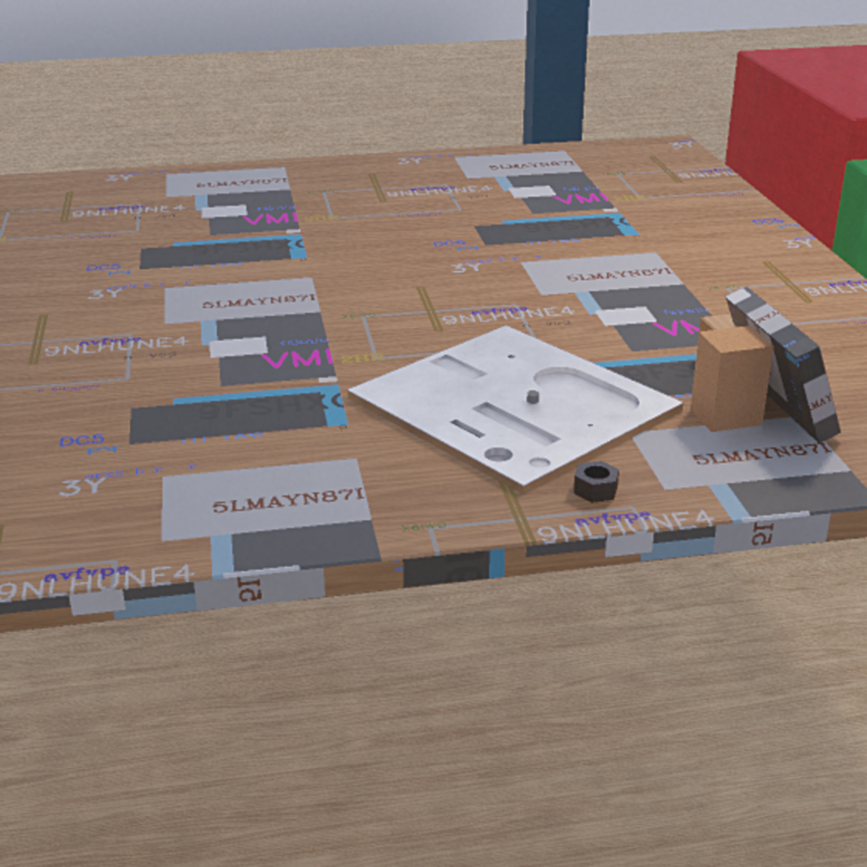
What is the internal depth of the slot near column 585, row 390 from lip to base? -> about 0.6 centimeters
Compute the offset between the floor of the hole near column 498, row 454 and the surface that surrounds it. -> about 0.7 centimeters
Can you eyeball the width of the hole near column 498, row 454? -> about 2.4 centimeters
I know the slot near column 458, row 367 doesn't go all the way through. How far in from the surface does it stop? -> about 0.4 centimeters
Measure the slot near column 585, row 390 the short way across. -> about 5.1 centimeters
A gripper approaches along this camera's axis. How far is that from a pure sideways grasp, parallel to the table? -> about 30 degrees
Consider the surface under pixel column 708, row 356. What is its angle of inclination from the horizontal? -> about 90 degrees
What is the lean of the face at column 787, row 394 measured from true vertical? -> about 22 degrees
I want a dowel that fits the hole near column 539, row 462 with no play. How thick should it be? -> about 1.7 centimeters
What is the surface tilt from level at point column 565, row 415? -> about 0 degrees
